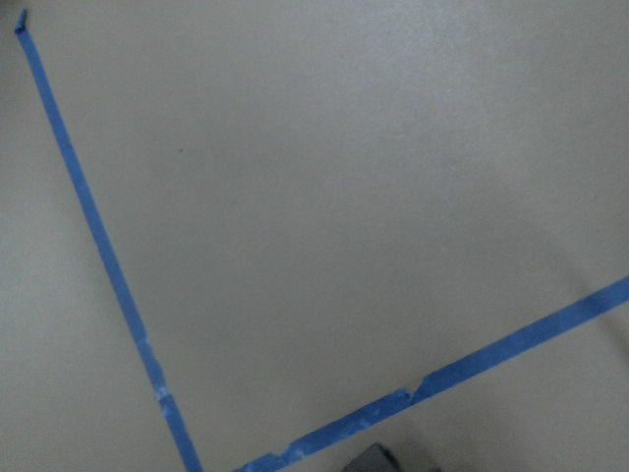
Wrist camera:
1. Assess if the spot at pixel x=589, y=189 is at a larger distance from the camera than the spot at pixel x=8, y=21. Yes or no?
No.
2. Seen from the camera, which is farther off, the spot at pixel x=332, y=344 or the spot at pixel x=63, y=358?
The spot at pixel x=63, y=358.
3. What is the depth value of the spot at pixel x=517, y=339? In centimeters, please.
22 cm.
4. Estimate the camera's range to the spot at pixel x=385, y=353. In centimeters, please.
23 cm.
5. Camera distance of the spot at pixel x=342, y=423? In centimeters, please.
23 cm.
